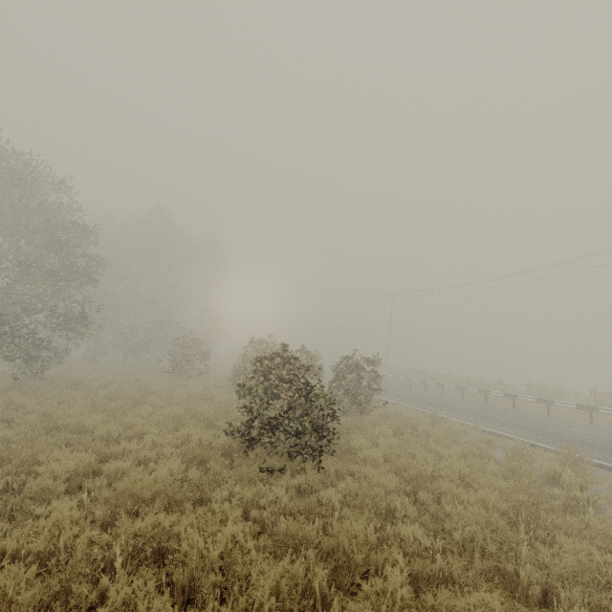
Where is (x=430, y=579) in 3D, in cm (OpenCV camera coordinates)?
(165, 362, 405)

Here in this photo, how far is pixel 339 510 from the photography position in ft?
17.7

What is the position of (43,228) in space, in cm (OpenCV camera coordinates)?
(-1315, -390, 1533)

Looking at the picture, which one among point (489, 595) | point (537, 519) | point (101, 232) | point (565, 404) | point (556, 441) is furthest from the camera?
point (101, 232)

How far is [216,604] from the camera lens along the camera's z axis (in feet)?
10.6

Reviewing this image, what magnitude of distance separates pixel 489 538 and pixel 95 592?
193 inches

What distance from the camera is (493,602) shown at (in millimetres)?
3297

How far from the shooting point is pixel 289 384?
7.25m

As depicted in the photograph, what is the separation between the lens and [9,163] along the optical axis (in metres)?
14.5

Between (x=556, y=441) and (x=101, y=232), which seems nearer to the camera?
(x=556, y=441)

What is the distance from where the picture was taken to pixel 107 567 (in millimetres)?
3684

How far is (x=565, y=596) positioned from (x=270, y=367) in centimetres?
683

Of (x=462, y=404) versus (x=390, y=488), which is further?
(x=462, y=404)

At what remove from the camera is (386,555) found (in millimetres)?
4094

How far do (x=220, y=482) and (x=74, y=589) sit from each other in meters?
2.75

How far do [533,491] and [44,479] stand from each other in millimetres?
9174

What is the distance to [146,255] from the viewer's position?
105 ft

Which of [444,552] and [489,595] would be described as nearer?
[489,595]

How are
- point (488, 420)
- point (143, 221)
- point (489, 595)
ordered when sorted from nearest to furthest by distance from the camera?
1. point (489, 595)
2. point (488, 420)
3. point (143, 221)

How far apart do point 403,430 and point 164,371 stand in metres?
18.7

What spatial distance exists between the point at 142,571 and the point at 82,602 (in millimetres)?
550

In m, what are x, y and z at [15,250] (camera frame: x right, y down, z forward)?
(-14.45, -2.79, 15.23)
